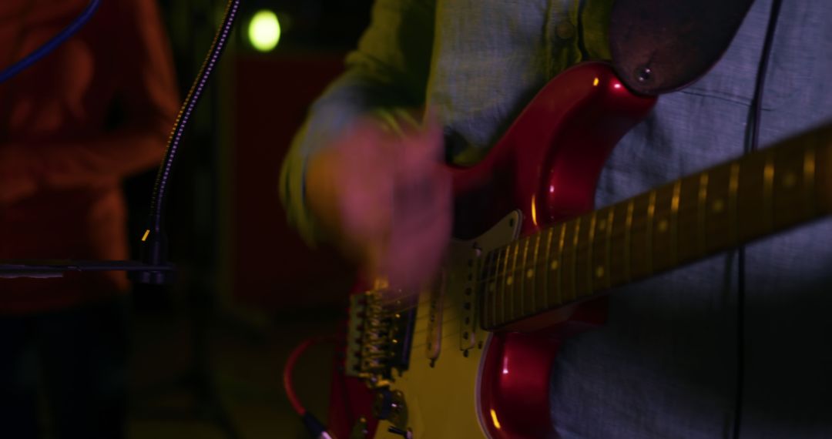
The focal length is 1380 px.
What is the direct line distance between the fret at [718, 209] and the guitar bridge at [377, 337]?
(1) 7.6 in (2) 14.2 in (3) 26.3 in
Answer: (2) 14.2 in
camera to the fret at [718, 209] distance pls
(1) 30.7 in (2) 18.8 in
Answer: (1) 30.7 in
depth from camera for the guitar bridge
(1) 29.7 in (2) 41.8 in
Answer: (2) 41.8 in
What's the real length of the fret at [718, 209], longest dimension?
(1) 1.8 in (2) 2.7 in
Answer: (1) 1.8 in
